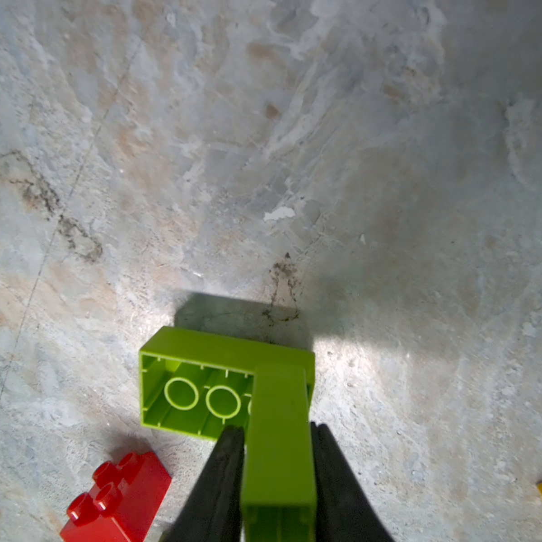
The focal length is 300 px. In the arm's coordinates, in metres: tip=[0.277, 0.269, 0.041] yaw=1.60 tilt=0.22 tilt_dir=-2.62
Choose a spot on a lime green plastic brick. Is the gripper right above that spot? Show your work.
Lime green plastic brick: at (199, 367)
Going straight down, the gripper lands at: (280, 367)
Gap right in the picture ≈ -0.031 m
Gap up in the picture ≈ 0.008 m
Picture right, in the arm's axes = (cos(yaw), sin(yaw)) = (cos(1.60), sin(1.60)) = (-0.029, 1.000)
Picture up, in the arm's axes = (-sin(yaw), cos(yaw)) = (-1.000, -0.029)
Move = gap right × picture right + gap up × picture up = -0.031 × (-0.029, 1.000) + 0.008 × (-1.000, -0.029) = (-0.007, -0.031) m
Target = tip + move = (0.277, 0.269) + (-0.007, -0.031) = (0.270, 0.238) m
Length of the move = √((-0.007)² + (-0.031)²) = 0.032 m
Lined up (within 0.02 m)? 0.032 ≥ 0.02, so no
